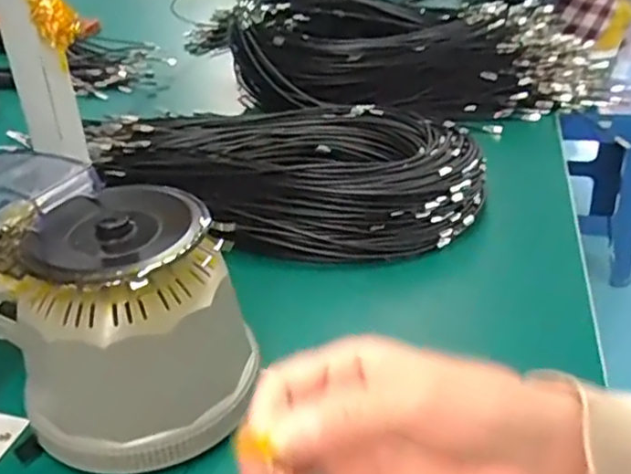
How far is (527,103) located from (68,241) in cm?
71.7

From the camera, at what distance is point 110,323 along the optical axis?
1.288 ft

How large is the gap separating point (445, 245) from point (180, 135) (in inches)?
14.23

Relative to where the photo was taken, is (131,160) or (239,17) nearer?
(131,160)

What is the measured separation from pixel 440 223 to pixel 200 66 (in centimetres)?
65.5

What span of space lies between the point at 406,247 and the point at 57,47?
34.6cm

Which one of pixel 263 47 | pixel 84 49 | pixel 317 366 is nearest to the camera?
pixel 317 366

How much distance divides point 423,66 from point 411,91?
0.038 metres

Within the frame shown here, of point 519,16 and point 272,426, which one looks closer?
point 272,426

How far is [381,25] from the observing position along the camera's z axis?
1105 mm

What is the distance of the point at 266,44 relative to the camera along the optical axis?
924 millimetres

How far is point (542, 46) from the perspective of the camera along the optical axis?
961 mm

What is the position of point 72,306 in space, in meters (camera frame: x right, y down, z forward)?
(-0.143, 0.041, 0.393)

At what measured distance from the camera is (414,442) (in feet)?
0.780

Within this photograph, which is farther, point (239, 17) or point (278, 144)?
point (239, 17)

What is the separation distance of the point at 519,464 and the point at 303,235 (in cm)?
40.9

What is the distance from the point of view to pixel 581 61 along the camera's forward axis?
0.988 m

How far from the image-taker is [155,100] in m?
1.088

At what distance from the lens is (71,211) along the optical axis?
0.452 metres

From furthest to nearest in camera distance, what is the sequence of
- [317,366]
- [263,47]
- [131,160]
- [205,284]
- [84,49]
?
[84,49] → [263,47] → [131,160] → [205,284] → [317,366]

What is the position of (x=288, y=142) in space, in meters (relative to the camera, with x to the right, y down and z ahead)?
(-0.033, -0.113, 0.808)

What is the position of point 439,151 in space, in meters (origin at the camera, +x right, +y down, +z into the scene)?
(0.131, -0.090, 0.698)

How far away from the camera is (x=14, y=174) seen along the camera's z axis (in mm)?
573
